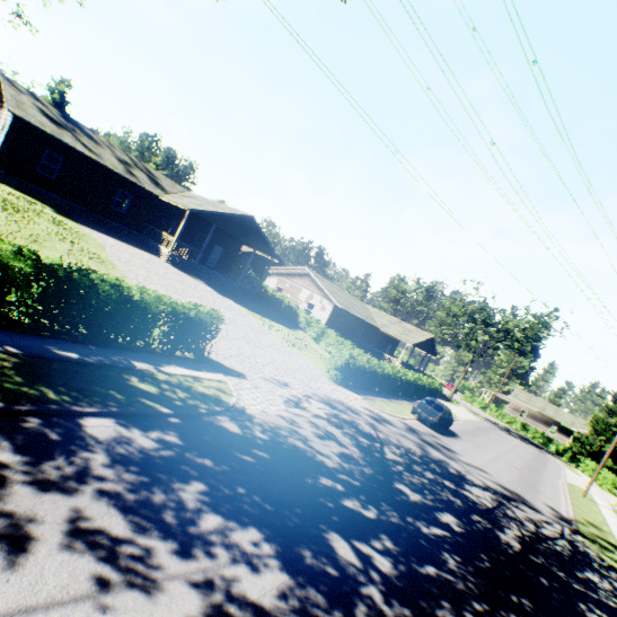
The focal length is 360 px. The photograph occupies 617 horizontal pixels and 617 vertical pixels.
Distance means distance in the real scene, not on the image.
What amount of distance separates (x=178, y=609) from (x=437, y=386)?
3671cm

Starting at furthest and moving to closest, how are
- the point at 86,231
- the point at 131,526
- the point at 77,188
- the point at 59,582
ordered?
the point at 77,188 > the point at 86,231 > the point at 131,526 > the point at 59,582

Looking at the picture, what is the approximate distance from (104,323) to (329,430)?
812 centimetres

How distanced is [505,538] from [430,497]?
8.52 ft

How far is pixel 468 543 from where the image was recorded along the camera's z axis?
31.5 ft

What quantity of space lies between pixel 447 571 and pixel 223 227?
26.9 m

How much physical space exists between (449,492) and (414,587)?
7.07m

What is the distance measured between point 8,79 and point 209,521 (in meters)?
32.2

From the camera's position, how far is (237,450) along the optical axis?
8.28 metres

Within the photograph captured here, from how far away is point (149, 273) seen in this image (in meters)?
21.1

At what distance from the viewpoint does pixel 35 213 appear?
59.3ft

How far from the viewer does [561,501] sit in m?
21.4

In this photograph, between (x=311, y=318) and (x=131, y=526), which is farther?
(x=311, y=318)

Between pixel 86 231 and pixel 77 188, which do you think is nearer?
pixel 86 231

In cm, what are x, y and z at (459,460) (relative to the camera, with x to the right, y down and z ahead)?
(769, 779, 1839)

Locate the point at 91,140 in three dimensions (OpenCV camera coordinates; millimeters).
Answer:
(-16227, -12534, 26980)

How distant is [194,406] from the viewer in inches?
359

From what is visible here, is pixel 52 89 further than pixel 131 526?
Yes

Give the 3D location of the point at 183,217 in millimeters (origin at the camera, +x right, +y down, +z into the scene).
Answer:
(-11121, -8047, 31949)

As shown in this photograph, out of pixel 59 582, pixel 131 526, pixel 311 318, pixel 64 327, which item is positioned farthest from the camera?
pixel 311 318

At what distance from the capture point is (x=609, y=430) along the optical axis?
4525 cm

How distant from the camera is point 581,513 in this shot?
2021 cm

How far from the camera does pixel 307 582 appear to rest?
5460 mm
